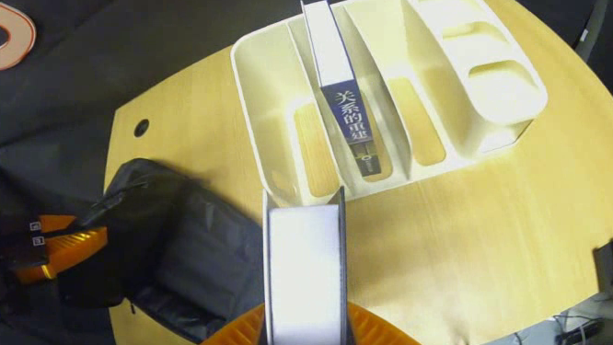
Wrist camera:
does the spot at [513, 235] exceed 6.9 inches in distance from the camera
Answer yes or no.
Yes.
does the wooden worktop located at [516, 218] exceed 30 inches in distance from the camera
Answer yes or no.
No.
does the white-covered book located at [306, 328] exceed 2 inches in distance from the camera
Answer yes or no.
Yes.
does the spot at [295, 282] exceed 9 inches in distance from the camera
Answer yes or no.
No.
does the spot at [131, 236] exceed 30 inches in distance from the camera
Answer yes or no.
No.
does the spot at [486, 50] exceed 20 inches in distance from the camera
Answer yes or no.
No.
